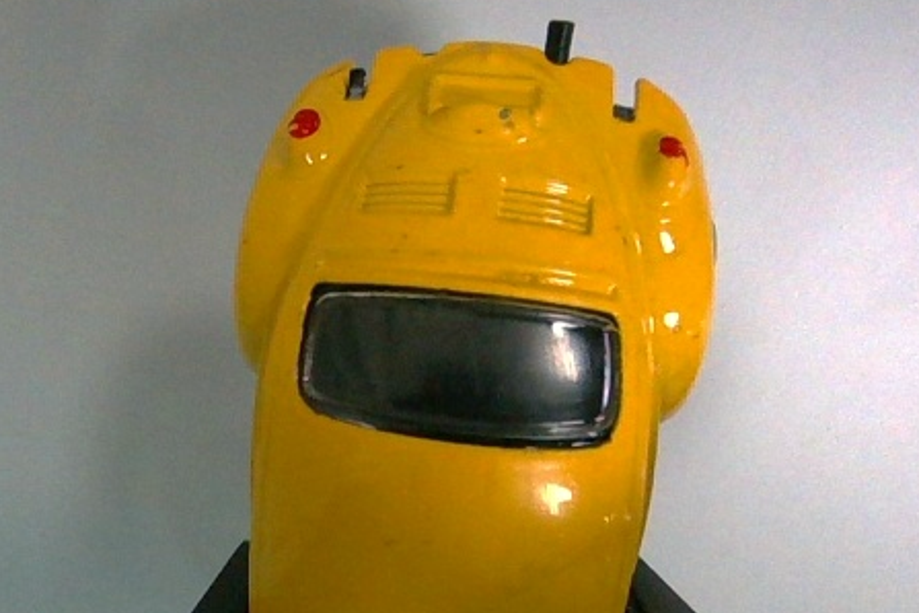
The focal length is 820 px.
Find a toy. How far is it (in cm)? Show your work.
Location: (455, 467)
Edges: (256, 396), (653, 462)
Span in the image = sqrt((653 - 256)^2 + (462 - 396)^2) = 402 px
Real span ≈ 3.5 cm
Distance from the camera = focal length * real span / span in the image = 820 * 3.5 / 402 = 7.1 cm
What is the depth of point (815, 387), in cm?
13.4
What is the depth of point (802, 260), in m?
0.128
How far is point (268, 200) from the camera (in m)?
0.077
